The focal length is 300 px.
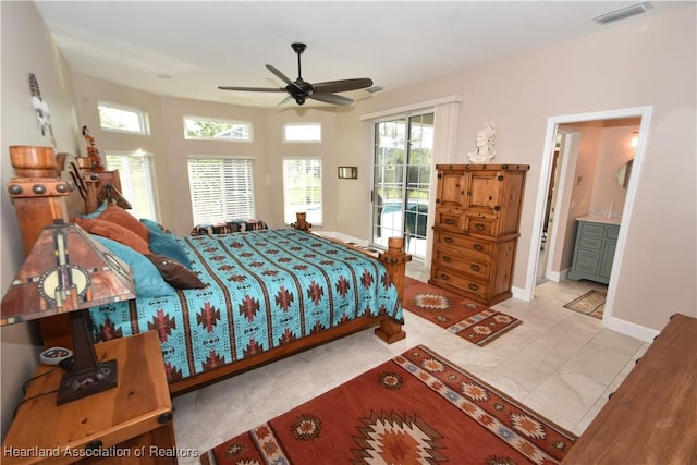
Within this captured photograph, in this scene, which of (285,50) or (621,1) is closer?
(621,1)

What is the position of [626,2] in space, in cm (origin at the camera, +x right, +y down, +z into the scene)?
(218, -180, 234)

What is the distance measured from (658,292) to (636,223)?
2.14 feet

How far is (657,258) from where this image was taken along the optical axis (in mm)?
2725

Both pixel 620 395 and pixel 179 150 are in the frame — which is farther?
pixel 179 150

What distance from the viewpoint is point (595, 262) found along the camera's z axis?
408 centimetres

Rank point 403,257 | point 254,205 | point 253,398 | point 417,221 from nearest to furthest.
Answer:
1. point 253,398
2. point 403,257
3. point 417,221
4. point 254,205

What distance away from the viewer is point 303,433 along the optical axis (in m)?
1.83

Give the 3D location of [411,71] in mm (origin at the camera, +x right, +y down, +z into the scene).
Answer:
(847, -2179, 4027)

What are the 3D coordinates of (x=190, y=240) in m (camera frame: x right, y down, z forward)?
(-1.85, 0.09, 3.48)

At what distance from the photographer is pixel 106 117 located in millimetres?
4473

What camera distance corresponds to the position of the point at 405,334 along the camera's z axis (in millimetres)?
2875

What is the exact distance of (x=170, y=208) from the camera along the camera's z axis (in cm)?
568

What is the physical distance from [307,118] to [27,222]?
573cm

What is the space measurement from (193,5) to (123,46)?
1.42 meters

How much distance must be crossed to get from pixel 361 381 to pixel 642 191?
10.0 ft

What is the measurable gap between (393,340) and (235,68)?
381cm

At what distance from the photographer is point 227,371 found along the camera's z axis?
2049 mm

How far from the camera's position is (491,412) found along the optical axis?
1996mm

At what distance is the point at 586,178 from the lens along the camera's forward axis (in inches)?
164

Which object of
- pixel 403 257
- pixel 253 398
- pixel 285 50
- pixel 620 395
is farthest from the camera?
pixel 285 50

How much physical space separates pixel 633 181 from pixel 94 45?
5628mm

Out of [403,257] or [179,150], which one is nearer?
[403,257]
